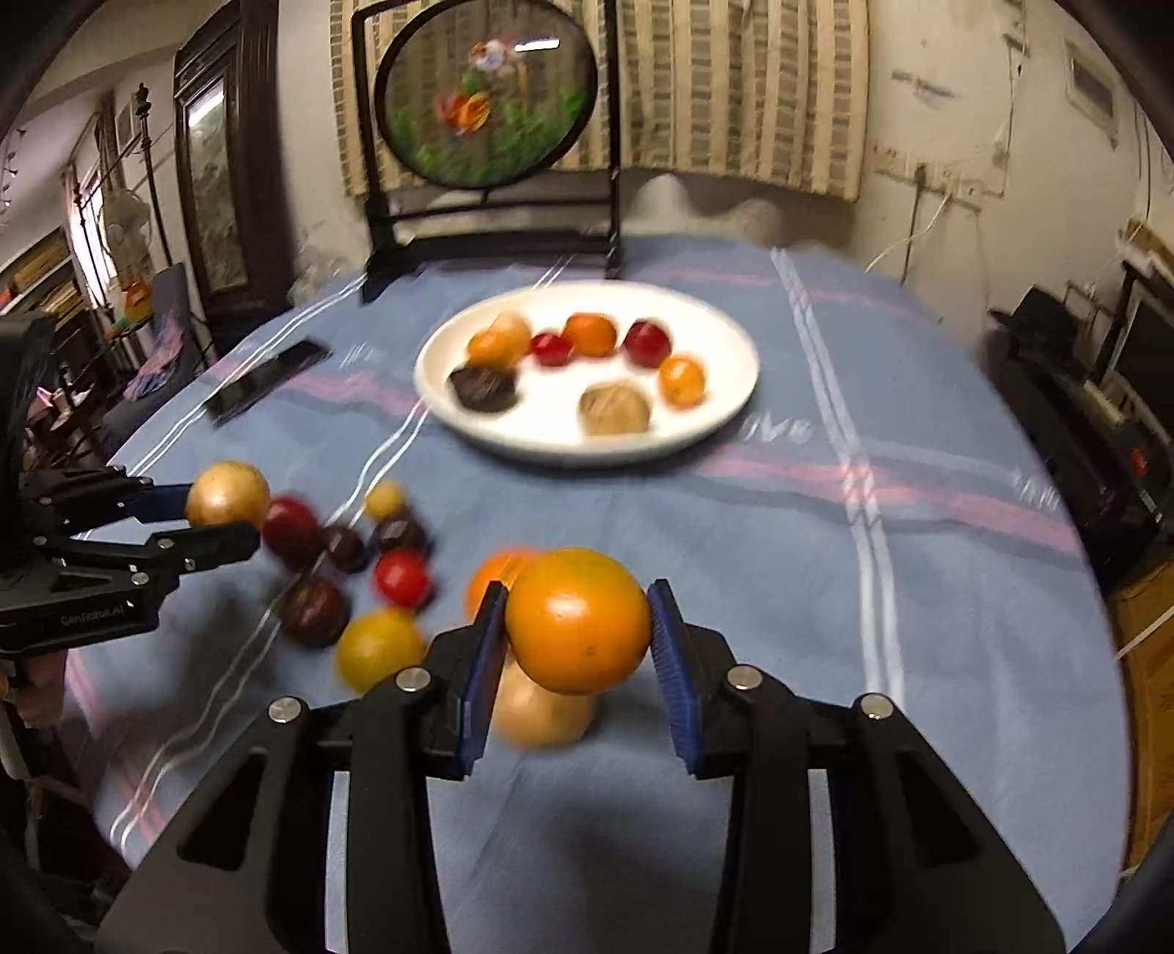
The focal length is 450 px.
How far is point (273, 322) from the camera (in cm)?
48.7
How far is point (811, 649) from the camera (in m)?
0.178
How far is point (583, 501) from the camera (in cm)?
25.3
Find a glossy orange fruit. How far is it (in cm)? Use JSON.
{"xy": [682, 376], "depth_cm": 29.3}
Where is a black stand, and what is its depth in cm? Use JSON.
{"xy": [393, 260], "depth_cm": 56.7}
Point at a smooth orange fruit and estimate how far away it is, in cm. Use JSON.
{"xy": [503, 568], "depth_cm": 18.2}
